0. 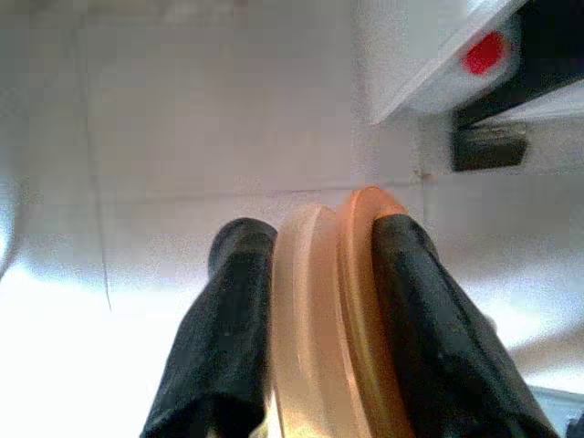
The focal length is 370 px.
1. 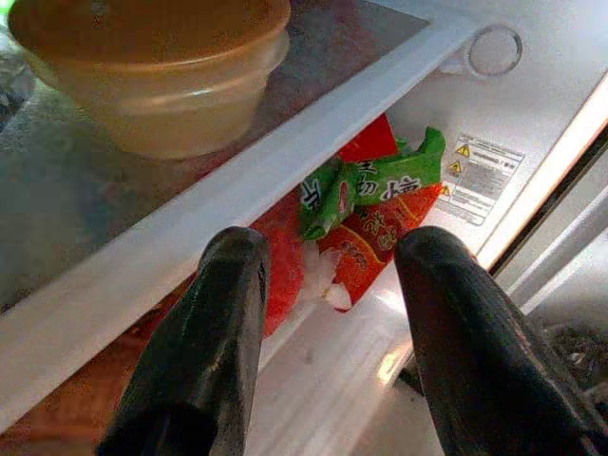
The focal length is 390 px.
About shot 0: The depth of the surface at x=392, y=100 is 53.5 cm.
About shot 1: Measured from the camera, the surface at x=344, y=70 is 28.1 cm away.
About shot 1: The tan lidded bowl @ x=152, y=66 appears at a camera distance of 14.7 cm.
